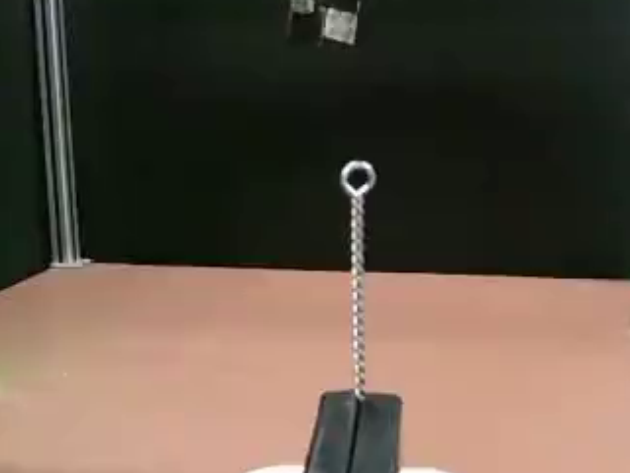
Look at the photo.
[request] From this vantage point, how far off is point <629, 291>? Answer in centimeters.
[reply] 129.6
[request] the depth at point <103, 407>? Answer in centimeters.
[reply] 95.4
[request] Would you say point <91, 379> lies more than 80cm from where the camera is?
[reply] yes
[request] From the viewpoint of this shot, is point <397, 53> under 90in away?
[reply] yes
